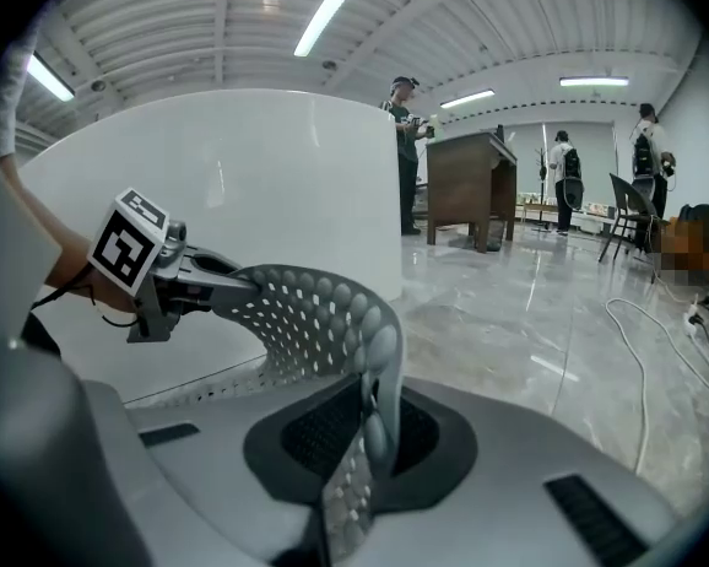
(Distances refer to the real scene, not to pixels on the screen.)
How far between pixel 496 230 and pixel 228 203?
1409 millimetres

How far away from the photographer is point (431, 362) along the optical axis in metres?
0.336

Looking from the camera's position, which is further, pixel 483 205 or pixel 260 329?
pixel 483 205

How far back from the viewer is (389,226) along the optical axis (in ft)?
1.679

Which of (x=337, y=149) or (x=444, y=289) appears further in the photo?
(x=444, y=289)

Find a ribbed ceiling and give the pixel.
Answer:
[252,12]

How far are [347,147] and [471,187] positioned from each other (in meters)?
0.974

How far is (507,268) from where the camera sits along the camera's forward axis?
0.750 m

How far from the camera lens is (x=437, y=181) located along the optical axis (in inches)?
43.67

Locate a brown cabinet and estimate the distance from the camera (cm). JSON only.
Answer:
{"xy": [470, 196], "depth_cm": 97.3}

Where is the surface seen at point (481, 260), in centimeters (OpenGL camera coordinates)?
(70.3, 12.4, -89.2)

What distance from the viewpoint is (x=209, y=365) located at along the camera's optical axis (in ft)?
1.103

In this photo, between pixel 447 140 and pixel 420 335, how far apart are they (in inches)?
49.44

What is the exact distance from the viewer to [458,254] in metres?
1.032

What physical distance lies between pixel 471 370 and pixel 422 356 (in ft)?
0.332

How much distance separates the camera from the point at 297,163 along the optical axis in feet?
1.089

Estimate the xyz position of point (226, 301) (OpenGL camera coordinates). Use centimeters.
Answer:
(-15.9, -2.2, -20.4)

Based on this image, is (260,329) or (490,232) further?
(490,232)

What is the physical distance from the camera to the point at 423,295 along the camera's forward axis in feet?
1.994
